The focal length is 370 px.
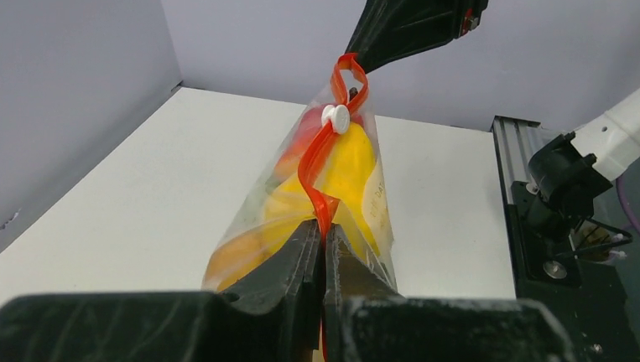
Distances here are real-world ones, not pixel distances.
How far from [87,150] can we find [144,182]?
14.8 cm

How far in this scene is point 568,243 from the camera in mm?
515

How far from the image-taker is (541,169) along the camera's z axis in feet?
1.54

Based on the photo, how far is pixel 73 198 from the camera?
23.34 inches

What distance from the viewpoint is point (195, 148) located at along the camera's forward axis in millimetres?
691

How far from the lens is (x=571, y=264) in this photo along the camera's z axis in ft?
1.61

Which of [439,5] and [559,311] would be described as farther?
[559,311]

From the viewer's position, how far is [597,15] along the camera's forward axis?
1.964 ft

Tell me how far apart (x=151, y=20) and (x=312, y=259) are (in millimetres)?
827

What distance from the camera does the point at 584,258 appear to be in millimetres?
500

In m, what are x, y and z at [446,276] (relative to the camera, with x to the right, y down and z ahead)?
(0.173, 0.130, 0.486)

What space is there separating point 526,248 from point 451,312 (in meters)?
0.56

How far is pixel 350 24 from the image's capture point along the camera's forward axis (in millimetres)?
716

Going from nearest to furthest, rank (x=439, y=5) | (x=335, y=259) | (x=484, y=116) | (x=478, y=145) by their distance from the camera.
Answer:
(x=335, y=259)
(x=439, y=5)
(x=478, y=145)
(x=484, y=116)

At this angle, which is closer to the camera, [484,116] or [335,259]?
[335,259]

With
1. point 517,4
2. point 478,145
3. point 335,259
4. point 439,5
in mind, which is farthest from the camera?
point 478,145

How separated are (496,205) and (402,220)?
16.7 cm

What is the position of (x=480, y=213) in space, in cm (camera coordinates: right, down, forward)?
(25.8, 5.2, 57.2)

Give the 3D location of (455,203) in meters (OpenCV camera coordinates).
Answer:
(0.224, 0.037, 0.588)

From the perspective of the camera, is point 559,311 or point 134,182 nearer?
point 559,311

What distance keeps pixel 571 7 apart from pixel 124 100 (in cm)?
83.9

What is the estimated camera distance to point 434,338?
3.0 cm

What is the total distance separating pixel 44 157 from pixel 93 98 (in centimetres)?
13.4
